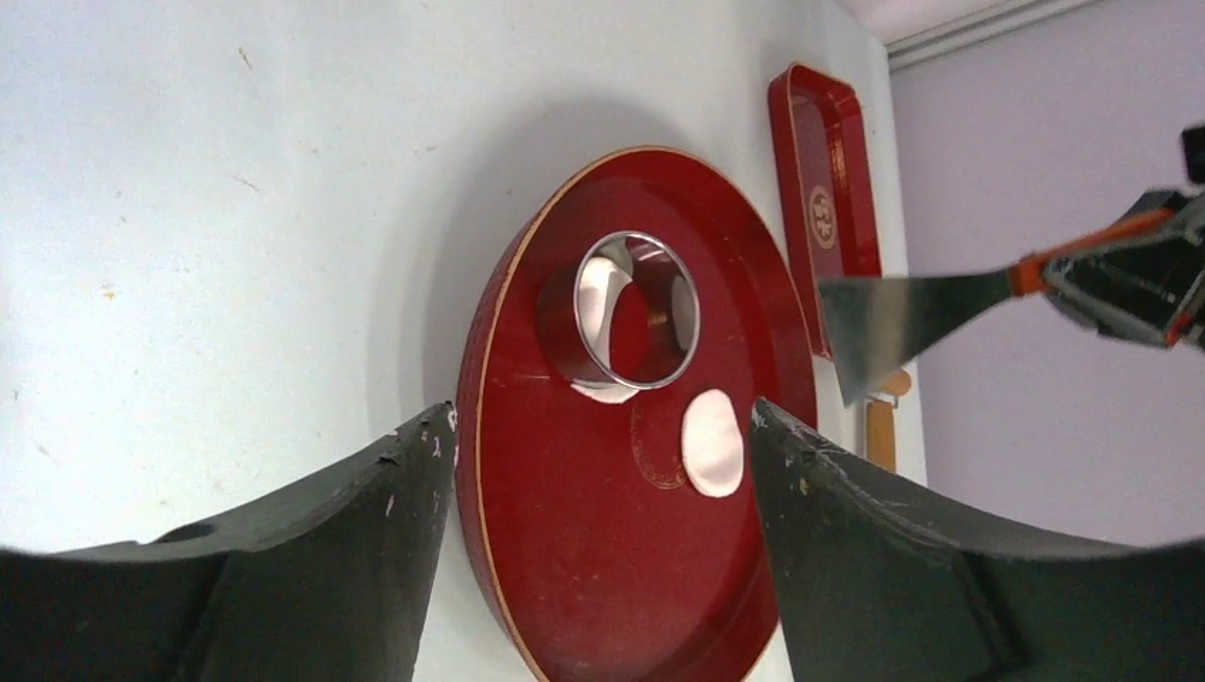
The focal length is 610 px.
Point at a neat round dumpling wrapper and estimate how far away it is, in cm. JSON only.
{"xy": [714, 444], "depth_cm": 37.0}
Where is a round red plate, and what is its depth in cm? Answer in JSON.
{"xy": [621, 567], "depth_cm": 30.9}
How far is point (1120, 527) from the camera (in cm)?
66.1
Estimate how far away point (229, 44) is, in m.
0.193
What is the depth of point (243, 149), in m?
0.194
